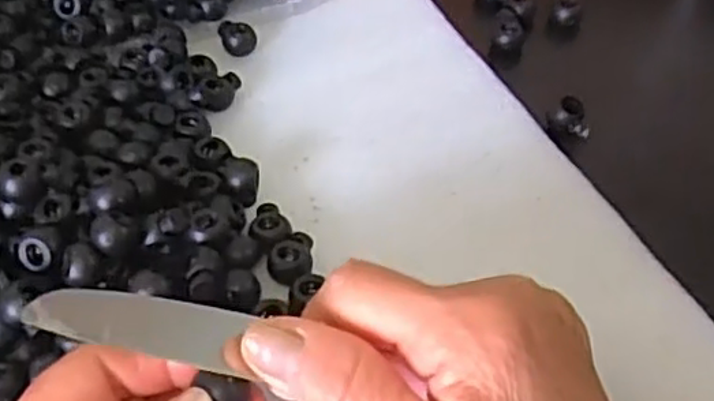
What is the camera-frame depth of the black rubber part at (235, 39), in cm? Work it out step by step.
Edges: (219, 36), (256, 36)
Physical span parallel to the image plane ≈ 2.0 cm
Span in the image = 256 - 219 = 37 px
Focal length ≈ 820 px
Distance from the camera = focal length × physical span / span in the image = 820 × 2.0 / 37 = 44.3 cm
